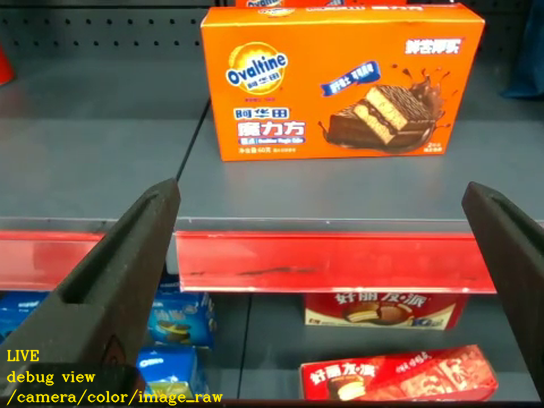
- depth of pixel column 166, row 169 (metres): 0.31
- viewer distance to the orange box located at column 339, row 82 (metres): 0.30
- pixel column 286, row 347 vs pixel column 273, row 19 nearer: pixel column 273, row 19
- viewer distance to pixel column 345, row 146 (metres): 0.33
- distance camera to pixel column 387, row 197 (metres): 0.28
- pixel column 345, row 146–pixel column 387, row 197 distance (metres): 0.08
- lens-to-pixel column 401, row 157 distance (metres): 0.32
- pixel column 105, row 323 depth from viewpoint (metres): 0.08
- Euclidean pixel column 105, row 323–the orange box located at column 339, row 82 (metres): 0.27
